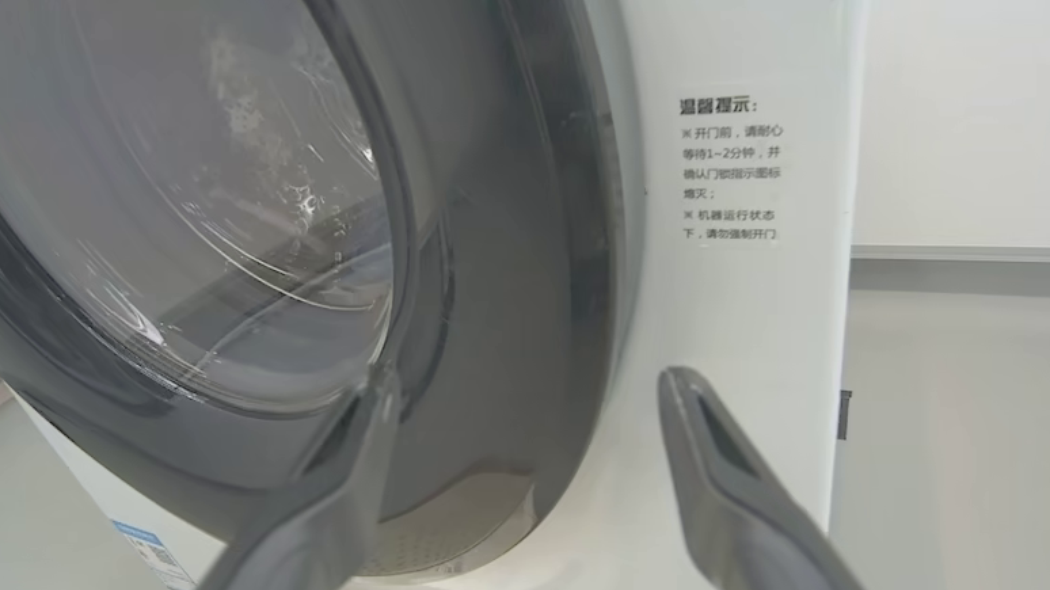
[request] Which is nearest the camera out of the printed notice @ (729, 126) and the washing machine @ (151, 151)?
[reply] the printed notice
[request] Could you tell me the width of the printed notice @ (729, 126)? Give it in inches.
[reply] approximately 1.2 inches
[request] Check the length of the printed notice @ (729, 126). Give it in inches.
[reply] approximately 1.9 inches
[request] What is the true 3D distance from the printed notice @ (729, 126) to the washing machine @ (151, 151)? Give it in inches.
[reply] approximately 12.1 inches
